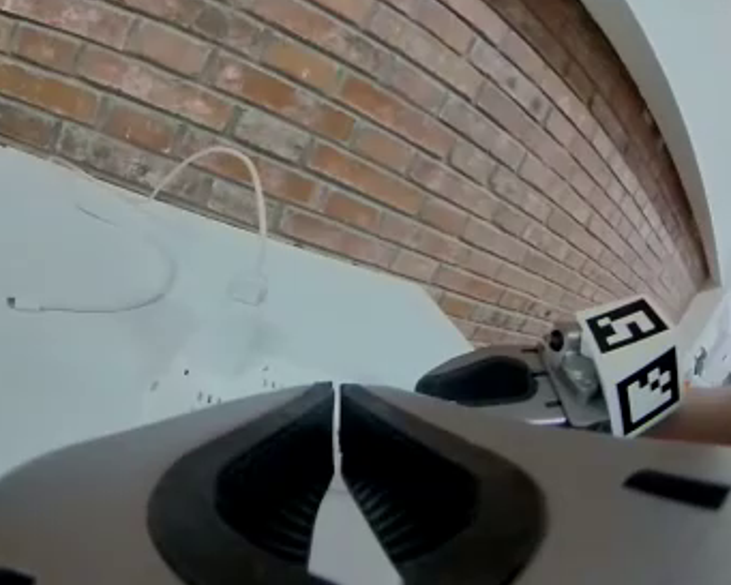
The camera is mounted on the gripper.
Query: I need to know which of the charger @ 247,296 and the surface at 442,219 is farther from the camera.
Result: The surface at 442,219.
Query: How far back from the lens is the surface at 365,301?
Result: Approx. 51.0 cm.
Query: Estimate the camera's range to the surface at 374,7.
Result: Approx. 36.9 cm.
